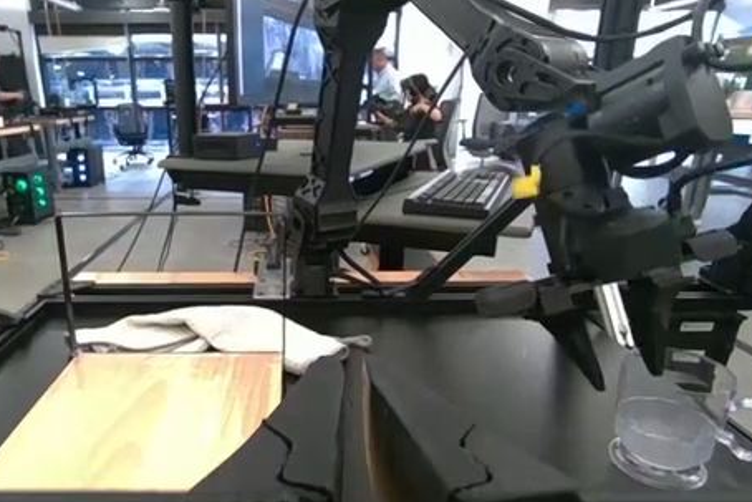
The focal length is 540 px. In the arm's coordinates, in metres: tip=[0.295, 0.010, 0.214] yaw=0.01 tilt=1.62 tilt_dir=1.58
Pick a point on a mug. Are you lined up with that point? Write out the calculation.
Mug: at (676, 406)
Going straight down, the gripper lands: below the picture
Error right in the picture ≈ 0.265 m
Error up in the picture ≈ 0.254 m
Picture right, in the arm's axes = (cos(yaw), sin(yaw)) = (cos(0.01), sin(0.01)) = (1.000, 0.010)
Picture up, in the arm's axes = (-sin(yaw), cos(yaw)) = (-0.010, 1.000)
Move = error right × picture right + error up × picture up = 0.265 × (1.000, 0.010) + 0.254 × (-0.010, 1.000) = (0.262, 0.257) m
Goal = tip + move = (0.295, 0.010) + (0.262, 0.257) = (0.557, 0.267) m
Length of the move = √(0.262² + 0.257²) = 0.367 m
Lined up (within 0.02 m)? 0.367 ≥ 0.02, so no
